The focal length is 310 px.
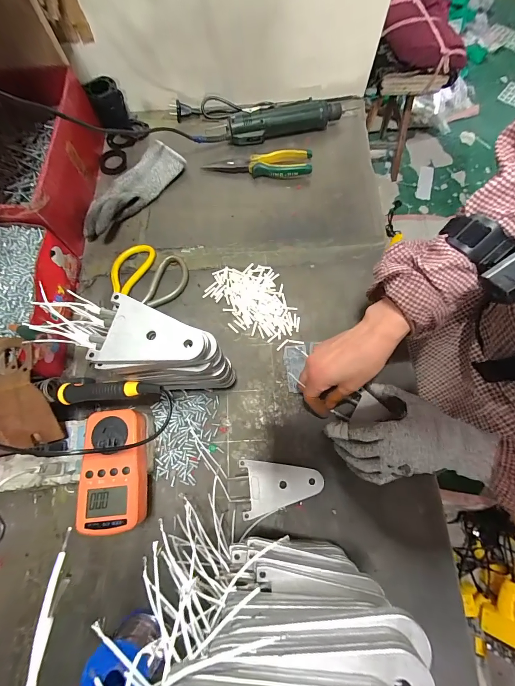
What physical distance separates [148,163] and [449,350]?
638 mm

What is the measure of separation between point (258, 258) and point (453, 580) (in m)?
0.490

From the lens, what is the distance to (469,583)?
94.5 centimetres

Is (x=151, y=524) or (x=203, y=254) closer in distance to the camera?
(x=151, y=524)

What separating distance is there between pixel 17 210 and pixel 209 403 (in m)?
0.367

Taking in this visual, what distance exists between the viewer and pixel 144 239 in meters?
0.524

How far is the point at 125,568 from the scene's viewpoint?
14.06 inches

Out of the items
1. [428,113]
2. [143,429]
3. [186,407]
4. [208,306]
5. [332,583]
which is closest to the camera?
[332,583]

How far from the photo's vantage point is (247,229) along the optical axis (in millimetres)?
513

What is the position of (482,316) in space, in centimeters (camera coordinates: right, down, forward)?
(34.5, -4.0, 47.1)

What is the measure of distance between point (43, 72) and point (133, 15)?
0.594 ft

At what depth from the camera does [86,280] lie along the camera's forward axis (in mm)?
488

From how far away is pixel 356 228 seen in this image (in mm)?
514

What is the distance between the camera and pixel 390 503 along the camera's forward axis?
15.06 inches

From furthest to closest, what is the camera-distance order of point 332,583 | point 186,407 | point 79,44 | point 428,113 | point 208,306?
point 428,113
point 79,44
point 208,306
point 186,407
point 332,583

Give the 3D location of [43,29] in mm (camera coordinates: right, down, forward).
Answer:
(-325, -477, 466)

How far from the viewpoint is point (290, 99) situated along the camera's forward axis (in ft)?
2.021

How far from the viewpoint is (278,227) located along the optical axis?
20.40 inches

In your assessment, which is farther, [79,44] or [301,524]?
[79,44]

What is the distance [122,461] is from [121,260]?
0.314 metres

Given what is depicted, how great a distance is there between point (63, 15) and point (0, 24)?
0.094 meters

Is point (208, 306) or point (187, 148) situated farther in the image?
point (187, 148)

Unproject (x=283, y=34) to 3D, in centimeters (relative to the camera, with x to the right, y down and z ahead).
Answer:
(4.3, -51.8, 51.4)
